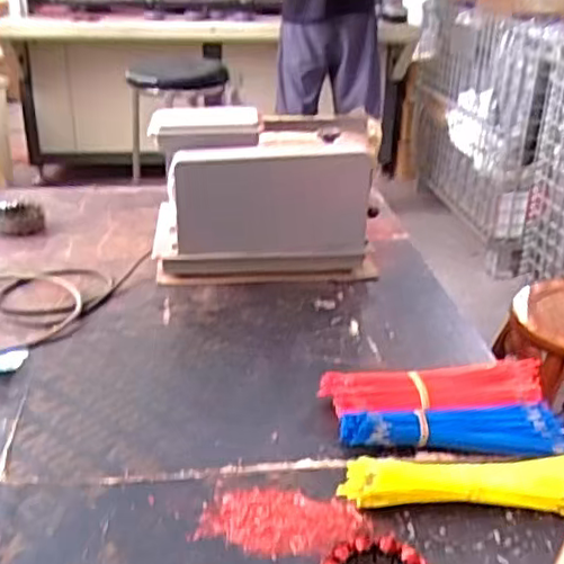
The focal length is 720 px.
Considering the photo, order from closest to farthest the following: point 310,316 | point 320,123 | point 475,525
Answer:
point 475,525, point 310,316, point 320,123

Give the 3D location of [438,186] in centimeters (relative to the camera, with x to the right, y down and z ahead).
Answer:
(61.4, -37.5, 284.8)

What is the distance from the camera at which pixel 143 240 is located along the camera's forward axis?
1.286 metres

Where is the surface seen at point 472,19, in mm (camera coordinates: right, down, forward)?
(677, -934, 2599)

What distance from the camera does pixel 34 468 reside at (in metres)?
0.730

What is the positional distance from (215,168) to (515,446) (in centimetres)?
58.0

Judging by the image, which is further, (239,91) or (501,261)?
(239,91)

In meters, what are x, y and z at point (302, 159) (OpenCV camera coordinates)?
(0.030, -0.181, 1.069)

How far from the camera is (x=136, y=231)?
4.343 ft

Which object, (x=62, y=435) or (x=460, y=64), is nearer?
(x=62, y=435)

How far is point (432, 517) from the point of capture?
684 millimetres

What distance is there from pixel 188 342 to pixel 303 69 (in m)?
1.847

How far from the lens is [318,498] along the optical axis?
0.706 meters

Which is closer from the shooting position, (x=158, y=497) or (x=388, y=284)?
(x=158, y=497)

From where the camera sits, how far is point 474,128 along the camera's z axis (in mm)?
2388

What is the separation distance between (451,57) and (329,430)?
2072 millimetres

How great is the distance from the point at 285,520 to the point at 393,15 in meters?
2.464

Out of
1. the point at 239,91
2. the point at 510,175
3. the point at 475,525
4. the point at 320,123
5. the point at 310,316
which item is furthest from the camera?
the point at 239,91

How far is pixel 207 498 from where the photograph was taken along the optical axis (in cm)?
69.9

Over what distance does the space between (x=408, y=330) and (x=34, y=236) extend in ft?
2.196

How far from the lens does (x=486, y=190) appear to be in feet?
7.798

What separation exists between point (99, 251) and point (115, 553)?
26.23 inches

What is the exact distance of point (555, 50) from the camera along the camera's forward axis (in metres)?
2.464
